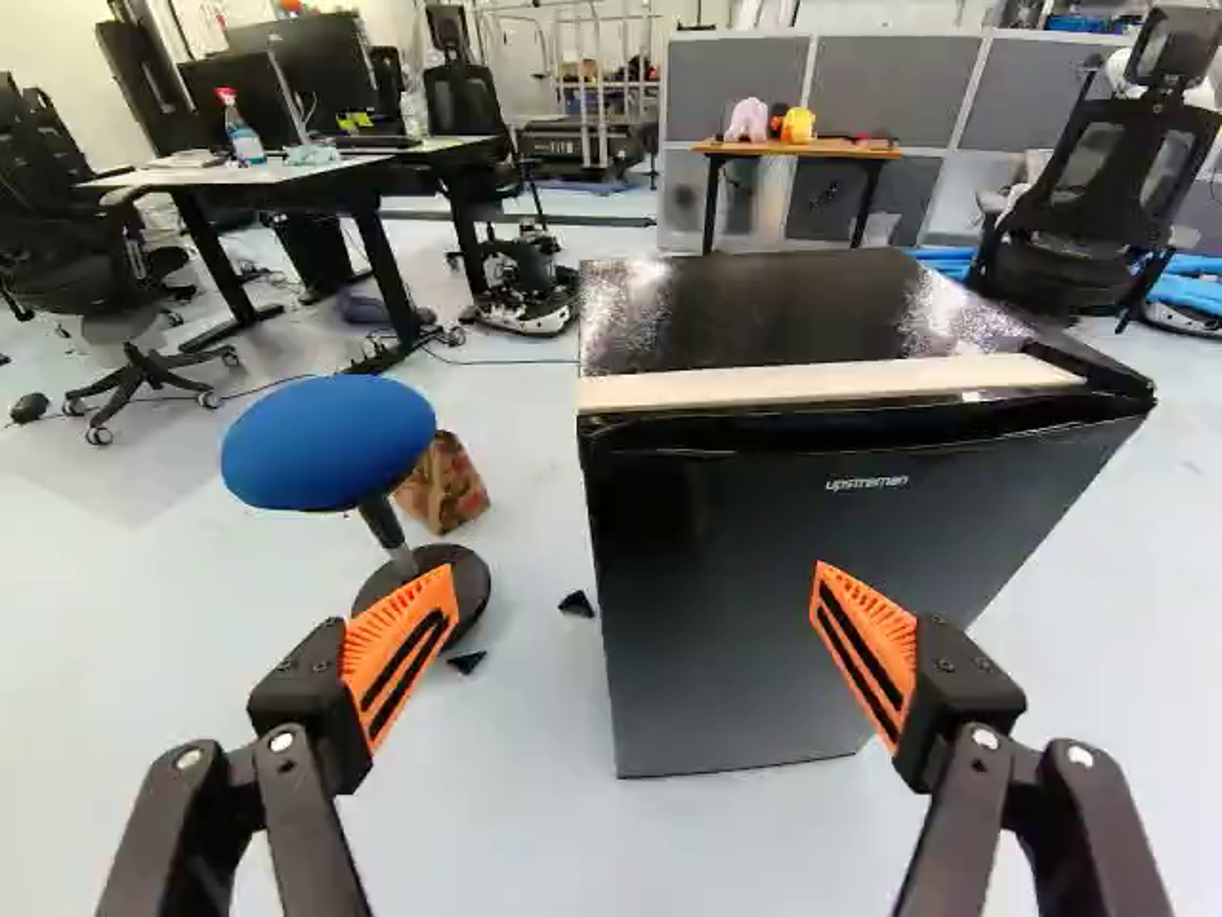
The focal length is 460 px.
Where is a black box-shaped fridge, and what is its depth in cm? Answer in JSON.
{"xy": [787, 411], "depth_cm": 33.6}
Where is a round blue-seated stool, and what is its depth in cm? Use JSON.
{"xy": [329, 444], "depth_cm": 64.6}
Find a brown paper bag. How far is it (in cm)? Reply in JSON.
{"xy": [443, 491], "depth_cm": 120.6}
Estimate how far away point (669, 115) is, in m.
2.69
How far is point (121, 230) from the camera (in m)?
1.34
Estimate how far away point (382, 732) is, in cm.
13.3
